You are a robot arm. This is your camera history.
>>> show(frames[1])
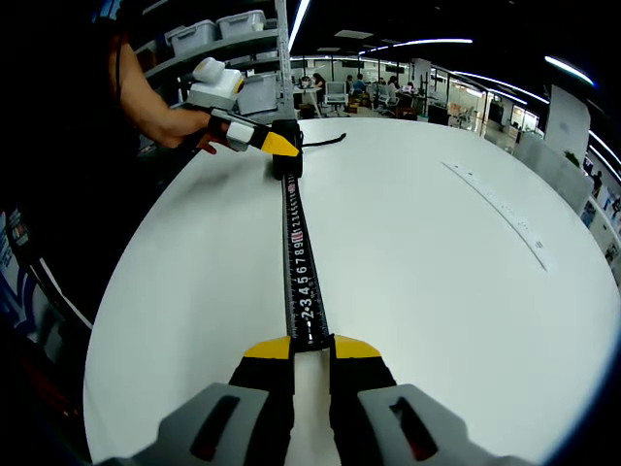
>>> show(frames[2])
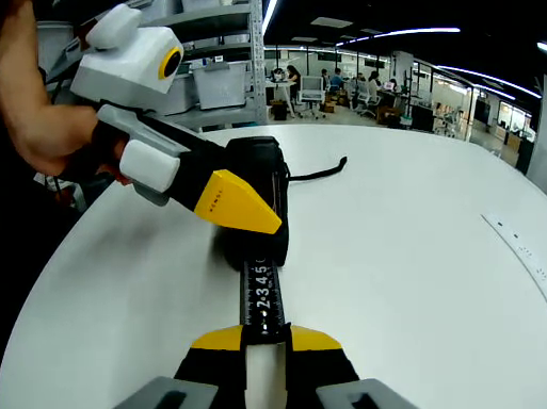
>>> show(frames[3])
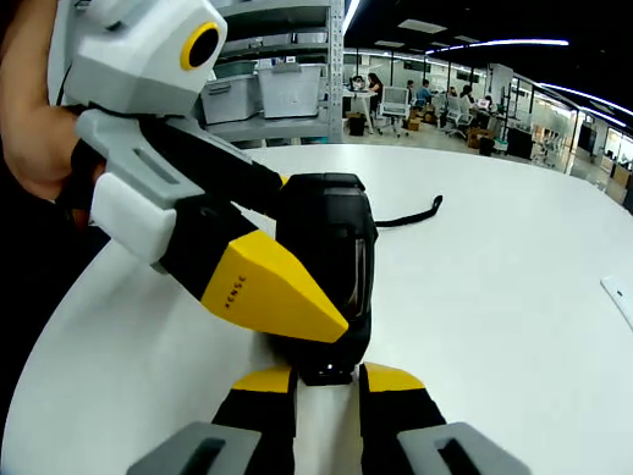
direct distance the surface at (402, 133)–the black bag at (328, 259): 459 cm
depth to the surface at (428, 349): 13 cm
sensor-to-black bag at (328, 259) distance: 10 cm
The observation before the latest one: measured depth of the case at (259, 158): 14 cm
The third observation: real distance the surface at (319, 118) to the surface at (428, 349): 111 cm
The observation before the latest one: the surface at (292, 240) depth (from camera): 19 cm
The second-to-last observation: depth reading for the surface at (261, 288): 14 cm
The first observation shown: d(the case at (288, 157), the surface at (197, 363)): 27 cm
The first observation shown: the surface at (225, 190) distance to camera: 29 cm
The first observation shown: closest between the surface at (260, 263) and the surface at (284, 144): the surface at (260, 263)
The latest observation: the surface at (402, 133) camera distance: 404 cm
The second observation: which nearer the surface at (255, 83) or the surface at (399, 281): the surface at (399, 281)
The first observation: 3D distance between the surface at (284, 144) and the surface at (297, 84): 461 cm
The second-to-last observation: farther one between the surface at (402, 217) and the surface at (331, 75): the surface at (331, 75)
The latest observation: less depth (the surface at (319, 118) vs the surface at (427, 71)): the surface at (319, 118)
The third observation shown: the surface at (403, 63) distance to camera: 481 cm
